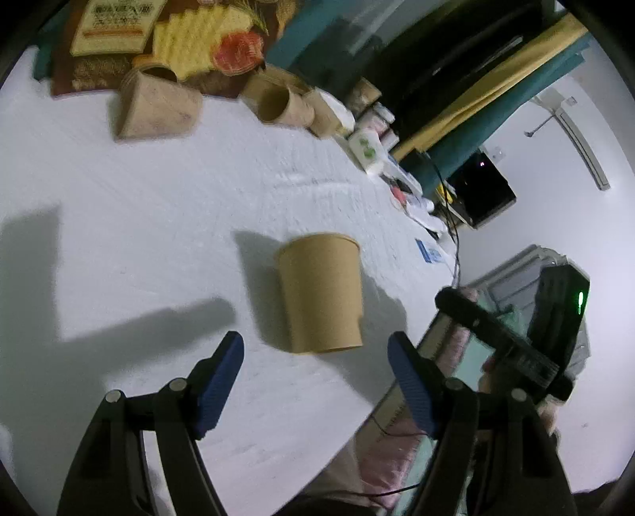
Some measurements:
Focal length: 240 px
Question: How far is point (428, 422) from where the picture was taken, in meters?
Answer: Along the camera's viewing axis, point (428, 422) is 0.064 meters out.

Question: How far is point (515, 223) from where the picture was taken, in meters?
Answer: Along the camera's viewing axis, point (515, 223) is 1.524 meters out.

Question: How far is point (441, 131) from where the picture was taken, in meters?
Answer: Along the camera's viewing axis, point (441, 131) is 0.862 meters out.

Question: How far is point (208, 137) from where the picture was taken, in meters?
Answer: Along the camera's viewing axis, point (208, 137) is 0.247 meters out.

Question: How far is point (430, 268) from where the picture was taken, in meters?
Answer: Along the camera's viewing axis, point (430, 268) is 0.445 meters out.

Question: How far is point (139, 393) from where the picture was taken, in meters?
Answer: Along the camera's viewing axis, point (139, 393) is 0.103 meters out.

